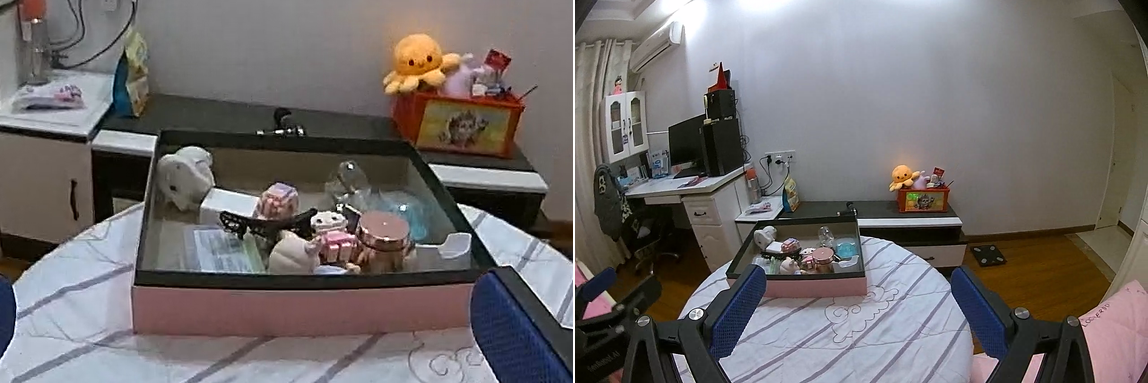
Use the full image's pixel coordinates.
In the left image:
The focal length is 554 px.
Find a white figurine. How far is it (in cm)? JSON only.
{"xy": [188, 175], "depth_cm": 51.7}
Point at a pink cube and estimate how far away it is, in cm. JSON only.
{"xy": [277, 200], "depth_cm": 47.3}
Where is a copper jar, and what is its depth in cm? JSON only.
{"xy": [384, 236], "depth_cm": 42.8}
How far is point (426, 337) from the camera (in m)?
0.390
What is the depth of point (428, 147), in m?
1.421
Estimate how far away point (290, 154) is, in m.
0.587
